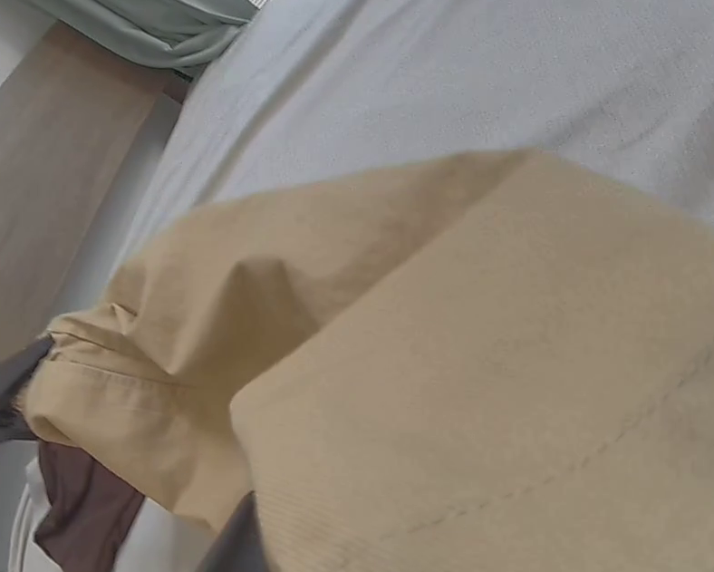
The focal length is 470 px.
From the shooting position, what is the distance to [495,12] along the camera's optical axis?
31.7 centimetres

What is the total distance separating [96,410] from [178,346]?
0.289ft

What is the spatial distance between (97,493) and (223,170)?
0.452 meters

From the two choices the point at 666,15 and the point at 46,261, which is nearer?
the point at 666,15

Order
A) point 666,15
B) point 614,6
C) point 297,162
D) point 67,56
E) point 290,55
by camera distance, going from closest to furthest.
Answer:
point 666,15, point 614,6, point 297,162, point 290,55, point 67,56

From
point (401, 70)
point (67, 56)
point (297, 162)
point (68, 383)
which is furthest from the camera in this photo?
point (67, 56)

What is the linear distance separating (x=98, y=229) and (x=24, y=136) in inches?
12.17

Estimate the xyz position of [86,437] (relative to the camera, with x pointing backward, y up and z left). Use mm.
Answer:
(-258, -98, 165)

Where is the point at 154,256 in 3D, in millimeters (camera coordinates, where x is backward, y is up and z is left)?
(-258, 16, 118)

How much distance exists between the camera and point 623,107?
0.207 meters

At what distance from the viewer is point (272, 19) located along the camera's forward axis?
94.0cm

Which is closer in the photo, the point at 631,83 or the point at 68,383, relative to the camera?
the point at 631,83

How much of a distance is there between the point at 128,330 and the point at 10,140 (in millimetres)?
1034

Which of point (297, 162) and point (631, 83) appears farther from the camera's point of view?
point (297, 162)

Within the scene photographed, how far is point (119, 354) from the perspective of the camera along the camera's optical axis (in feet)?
0.918

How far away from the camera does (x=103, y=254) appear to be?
107.3cm

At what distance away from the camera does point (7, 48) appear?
0.984 metres

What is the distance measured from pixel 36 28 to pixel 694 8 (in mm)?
1525

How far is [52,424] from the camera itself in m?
0.266

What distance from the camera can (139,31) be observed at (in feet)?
3.601

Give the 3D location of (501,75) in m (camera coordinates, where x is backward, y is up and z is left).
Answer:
(-0.285, 0.134, -0.097)

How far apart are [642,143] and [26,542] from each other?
1.010m

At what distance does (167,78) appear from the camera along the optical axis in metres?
1.273
